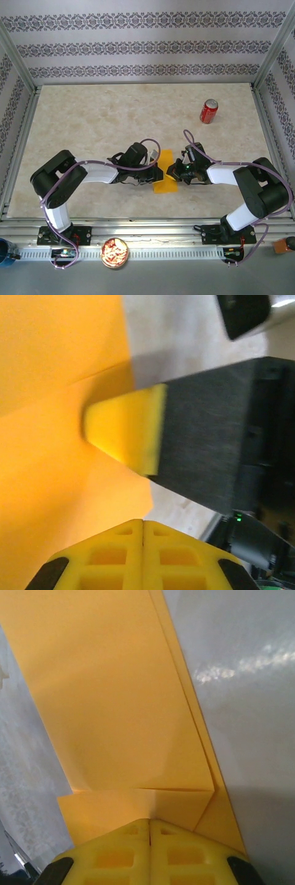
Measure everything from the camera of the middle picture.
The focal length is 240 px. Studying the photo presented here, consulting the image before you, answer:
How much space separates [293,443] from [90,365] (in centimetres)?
8.8

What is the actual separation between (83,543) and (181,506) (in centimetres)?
15.5

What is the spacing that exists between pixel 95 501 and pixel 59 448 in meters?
0.038

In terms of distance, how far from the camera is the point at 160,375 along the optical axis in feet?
0.491

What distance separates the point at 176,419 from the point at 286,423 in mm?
46

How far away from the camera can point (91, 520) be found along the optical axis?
125 millimetres

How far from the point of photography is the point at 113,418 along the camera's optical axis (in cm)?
9.5

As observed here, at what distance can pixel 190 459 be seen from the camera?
0.287ft

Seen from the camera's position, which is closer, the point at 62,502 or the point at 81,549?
the point at 81,549

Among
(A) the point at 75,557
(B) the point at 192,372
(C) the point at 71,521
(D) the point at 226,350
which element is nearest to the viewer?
(A) the point at 75,557

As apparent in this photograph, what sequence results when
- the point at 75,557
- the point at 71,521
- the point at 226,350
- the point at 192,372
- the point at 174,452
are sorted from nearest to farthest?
the point at 75,557 < the point at 174,452 < the point at 71,521 < the point at 192,372 < the point at 226,350

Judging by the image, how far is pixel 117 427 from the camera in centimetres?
9.4

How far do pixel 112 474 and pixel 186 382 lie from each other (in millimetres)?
69

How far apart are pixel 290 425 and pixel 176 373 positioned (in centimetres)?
8.8

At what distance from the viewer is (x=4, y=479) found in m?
0.083

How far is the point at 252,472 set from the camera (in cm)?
9.7

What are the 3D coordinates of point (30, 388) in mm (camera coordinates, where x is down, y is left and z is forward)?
(-19, 42, 85)

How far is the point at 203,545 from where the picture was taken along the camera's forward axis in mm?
72

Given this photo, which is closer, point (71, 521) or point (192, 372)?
point (71, 521)

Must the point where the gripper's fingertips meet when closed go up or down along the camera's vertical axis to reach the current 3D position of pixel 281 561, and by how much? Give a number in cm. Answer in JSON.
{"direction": "down", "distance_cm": 10.8}

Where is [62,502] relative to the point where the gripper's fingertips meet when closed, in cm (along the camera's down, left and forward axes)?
(-0.8, 3.6, 1.3)

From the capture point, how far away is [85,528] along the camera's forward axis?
12.2 centimetres

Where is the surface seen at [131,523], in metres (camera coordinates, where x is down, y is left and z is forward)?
(0.029, 0.006, 0.087)

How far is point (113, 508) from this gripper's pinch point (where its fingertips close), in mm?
47

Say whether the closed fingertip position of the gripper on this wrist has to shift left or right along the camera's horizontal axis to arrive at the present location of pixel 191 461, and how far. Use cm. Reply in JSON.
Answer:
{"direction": "right", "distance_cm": 1.8}

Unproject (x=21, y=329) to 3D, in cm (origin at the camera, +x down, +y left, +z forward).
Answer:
(-3.7, 4.2, 7.9)

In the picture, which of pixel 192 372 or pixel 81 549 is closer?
pixel 81 549
